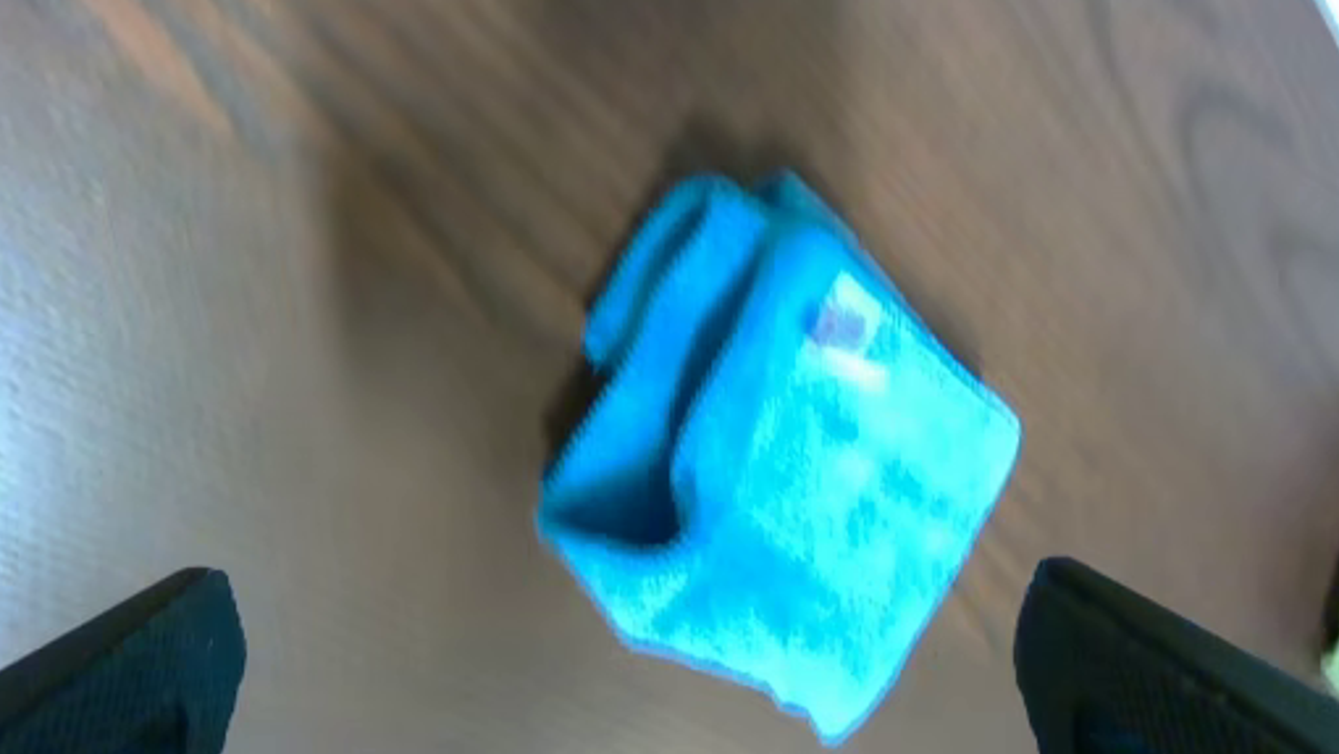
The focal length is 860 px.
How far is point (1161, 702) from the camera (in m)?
0.07
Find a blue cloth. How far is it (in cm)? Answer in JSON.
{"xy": [778, 474], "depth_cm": 23.3}
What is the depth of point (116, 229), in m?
0.19
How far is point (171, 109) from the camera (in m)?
0.20
